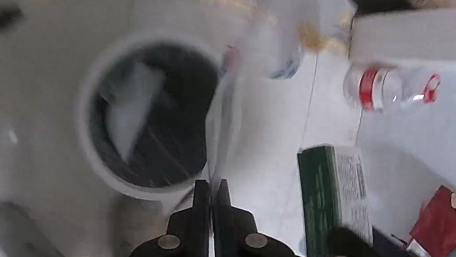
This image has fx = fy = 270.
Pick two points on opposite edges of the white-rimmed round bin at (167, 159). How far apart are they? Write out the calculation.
Real size ≈ 24.3 cm
Edges: (131, 196), (155, 33)
Apparent size = √((155 − 131)² + (196 − 33)²) = 165 px
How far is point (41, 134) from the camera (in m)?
0.547
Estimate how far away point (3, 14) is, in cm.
46.8
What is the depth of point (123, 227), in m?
0.606
